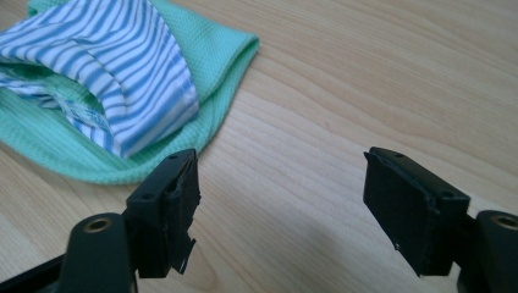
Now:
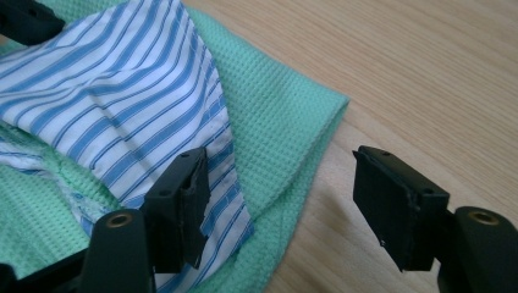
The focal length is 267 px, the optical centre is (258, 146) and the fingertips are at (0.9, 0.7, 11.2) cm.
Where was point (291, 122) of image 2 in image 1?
[216, 50]
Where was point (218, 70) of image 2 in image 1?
[166, 26]
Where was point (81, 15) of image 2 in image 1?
[62, 2]
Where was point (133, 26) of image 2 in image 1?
[102, 5]
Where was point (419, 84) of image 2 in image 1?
[311, 28]
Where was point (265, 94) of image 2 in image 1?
[197, 34]
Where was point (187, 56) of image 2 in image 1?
[141, 17]
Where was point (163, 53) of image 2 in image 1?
[125, 19]
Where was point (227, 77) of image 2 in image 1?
[171, 27]
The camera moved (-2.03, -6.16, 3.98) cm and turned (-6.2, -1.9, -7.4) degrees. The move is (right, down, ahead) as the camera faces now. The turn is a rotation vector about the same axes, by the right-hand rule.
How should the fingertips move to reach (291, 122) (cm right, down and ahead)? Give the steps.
Match in image 1: (216, 50)
Lens distortion: small
Without the rotation = (216, 50) rotated by (6.2, 1.9, 7.4) degrees = (238, 12)
Disparity in y = 12 - 122 = -110 px
Pixels from centre = 12 - 146 = -134 px
Depth = (focal length * move down - pixels from centre * move ahead) / disparity = (267 * (-6.16) - (-134) * 3.98) / (-110) = (-1644.72 - (-533.32)) / (-110) = -1111.4 / (-110) = 10.1 cm
Right of the camera = (x - centre x) * depth / focal length = (291 - 258) * 10.1 / 267 = 1.2 cm
Down from the camera = (y - centre y) * depth / focal length = (122 - 146) * 10.1 / 267 = -0.9 cm
From the fingertips = (right, down, depth) - fingertips = (1.2, -0.9, 10.1) - (0.9, 0.7, 11.2) = (0.3, -1.6, -1.1) cm
Between the fingers? no
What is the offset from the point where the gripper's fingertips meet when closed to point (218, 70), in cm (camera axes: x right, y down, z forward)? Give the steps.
Match in image 1: (166, 26)
Lens distortion: small
Without the rotation = (166, 26) rotated by (6.2, 1.9, 7.4) degrees = (189, -20)
Disparity in y = -20 - 70 = -90 px
Pixels from centre = -20 - 146 = -166 px
Depth = (focal length * move down - pixels from centre * move ahead) / disparity = (267 * (-6.16) - (-166) * 3.98) / (-90) = (-1644.72 - (-660.68)) / (-90) = -984.04 / (-90) = 10.9 cm
Right of the camera = (x - centre x) * depth / focal length = (218 - 258) * 10.9 / 267 = -1.6 cm
Down from the camera = (y - centre y) * depth / focal length = (70 - 146) * 10.9 / 267 = -3.1 cm
From the fingertips = (right, down, depth) - fingertips = (-1.6, -3.1, 10.9) - (0.9, 0.7, 11.2) = (-2.5, -3.8, -0.3) cm
Between the fingers? no
